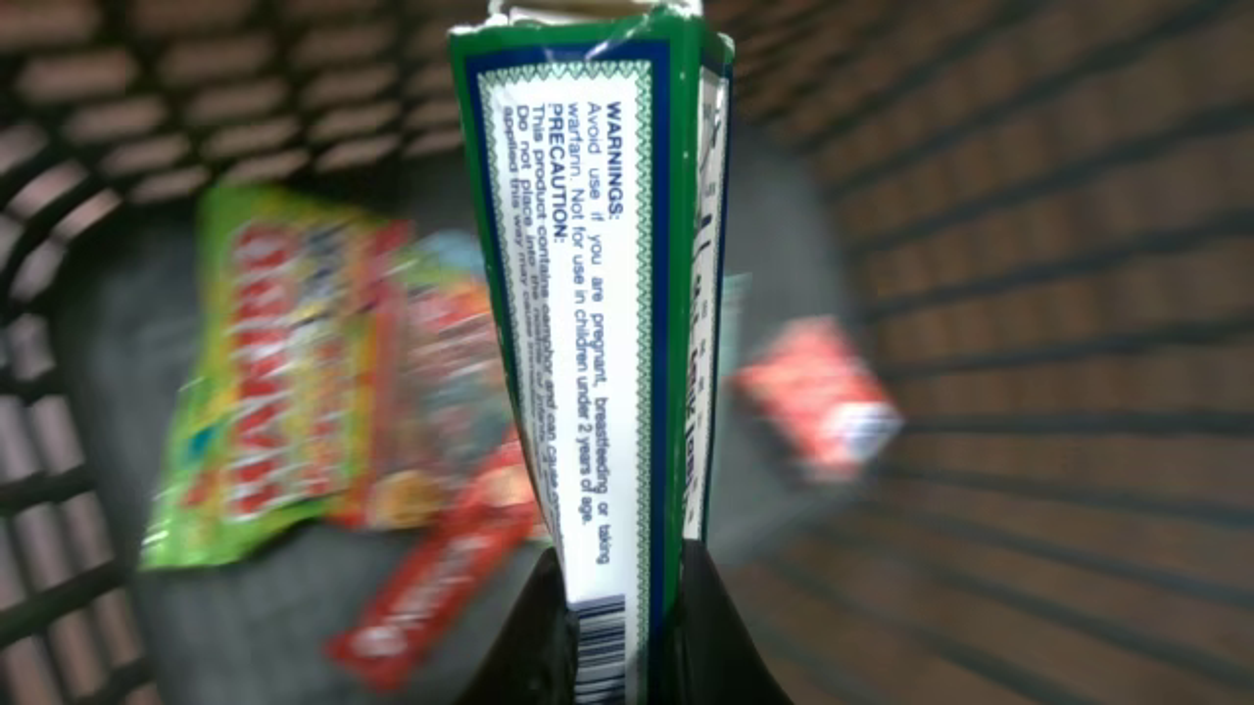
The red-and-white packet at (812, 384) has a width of 0.079m.
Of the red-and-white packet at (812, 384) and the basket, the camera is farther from the red-and-white packet.
